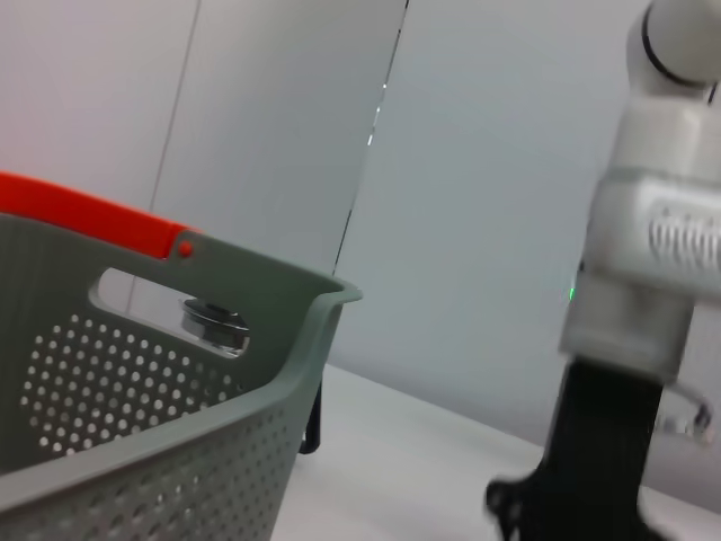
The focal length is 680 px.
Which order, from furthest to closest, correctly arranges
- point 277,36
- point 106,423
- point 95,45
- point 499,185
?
point 499,185
point 277,36
point 95,45
point 106,423

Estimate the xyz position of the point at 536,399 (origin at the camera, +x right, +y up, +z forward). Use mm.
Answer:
(232, -157, 872)

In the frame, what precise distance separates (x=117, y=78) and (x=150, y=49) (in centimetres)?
4.0

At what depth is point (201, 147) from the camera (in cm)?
62.3

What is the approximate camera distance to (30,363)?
0.424 metres

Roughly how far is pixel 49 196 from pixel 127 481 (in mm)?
274

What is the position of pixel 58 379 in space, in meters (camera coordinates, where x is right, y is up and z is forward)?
(-0.180, -0.063, 0.422)

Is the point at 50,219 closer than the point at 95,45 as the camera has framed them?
Yes

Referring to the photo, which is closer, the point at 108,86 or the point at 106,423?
the point at 106,423

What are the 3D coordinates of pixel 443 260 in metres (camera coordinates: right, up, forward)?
(0.118, 0.019, 0.897)

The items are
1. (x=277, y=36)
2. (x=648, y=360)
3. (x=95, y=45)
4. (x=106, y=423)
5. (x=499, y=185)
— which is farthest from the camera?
(x=499, y=185)

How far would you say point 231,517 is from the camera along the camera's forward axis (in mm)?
278

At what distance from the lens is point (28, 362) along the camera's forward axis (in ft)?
1.393

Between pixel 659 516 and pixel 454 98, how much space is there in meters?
0.536

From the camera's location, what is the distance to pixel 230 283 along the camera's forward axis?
0.388 m

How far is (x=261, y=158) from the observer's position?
716 mm

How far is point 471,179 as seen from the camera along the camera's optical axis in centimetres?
88.3

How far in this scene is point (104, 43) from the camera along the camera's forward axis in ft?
1.622

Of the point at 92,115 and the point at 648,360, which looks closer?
the point at 648,360

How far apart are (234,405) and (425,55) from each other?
0.742m

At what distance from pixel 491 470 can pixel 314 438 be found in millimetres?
219

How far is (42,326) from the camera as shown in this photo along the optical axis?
1.386ft

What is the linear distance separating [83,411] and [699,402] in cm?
69.8
